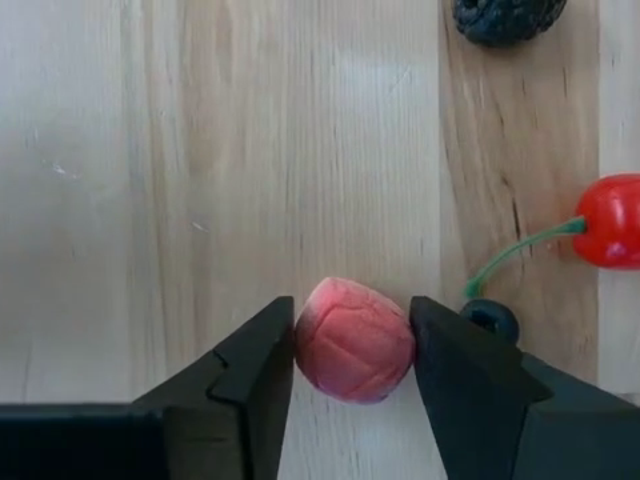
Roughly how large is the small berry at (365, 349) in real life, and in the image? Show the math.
Real size ≈ 2.7 cm
Edge pixels: (299, 317), (407, 370)
Size in pixels = √((407 − 299)² + (370 − 317)²) = 120 px
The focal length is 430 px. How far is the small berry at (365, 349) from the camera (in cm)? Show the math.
Depth = focal length × real size ÷ size in pixels = 430 × 2.7 ÷ 120 = 9.7 cm
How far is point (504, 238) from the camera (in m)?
0.12
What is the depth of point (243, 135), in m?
0.12
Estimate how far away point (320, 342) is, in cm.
9.7
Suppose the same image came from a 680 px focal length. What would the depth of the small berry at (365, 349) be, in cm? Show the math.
Depth = focal length × real size ÷ size in pixels = 680 × 2.7 ÷ 120 = 15.3 cm
